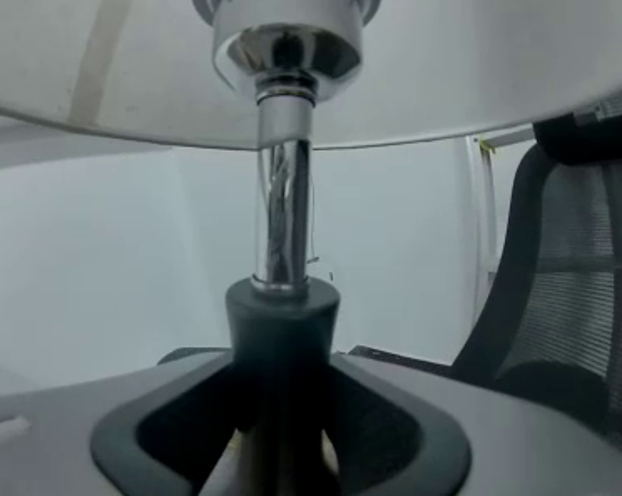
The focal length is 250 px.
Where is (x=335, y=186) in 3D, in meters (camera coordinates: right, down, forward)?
(0.117, -0.292, 1.170)

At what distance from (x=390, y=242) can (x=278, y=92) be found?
42.21 inches

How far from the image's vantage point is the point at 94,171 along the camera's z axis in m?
0.696

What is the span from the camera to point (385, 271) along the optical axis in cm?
113.5

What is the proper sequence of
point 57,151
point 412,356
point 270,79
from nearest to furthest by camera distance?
point 270,79
point 57,151
point 412,356

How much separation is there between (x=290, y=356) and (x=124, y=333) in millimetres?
1006

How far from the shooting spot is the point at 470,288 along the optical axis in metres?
0.923

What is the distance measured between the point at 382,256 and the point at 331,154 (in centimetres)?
52.5

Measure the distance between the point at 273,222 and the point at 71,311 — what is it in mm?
1008

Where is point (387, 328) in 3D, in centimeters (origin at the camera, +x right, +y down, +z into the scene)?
(37.8, 39.7, 121.5)

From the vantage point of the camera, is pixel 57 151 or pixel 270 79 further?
pixel 57 151

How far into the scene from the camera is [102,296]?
0.723 m

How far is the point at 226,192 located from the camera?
105.9 cm

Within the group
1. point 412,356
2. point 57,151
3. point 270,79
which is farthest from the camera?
point 412,356

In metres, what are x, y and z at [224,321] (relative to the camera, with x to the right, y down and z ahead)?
(-0.375, 0.329, 1.053)

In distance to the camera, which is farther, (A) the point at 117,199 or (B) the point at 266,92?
(A) the point at 117,199

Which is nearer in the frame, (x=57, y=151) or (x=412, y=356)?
(x=57, y=151)

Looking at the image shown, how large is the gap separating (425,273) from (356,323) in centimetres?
46.4

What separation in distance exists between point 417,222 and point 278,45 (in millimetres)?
1029

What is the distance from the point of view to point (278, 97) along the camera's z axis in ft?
0.246

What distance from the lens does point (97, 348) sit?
0.694 metres

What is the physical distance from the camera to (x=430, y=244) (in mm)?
981

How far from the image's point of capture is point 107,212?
0.738m
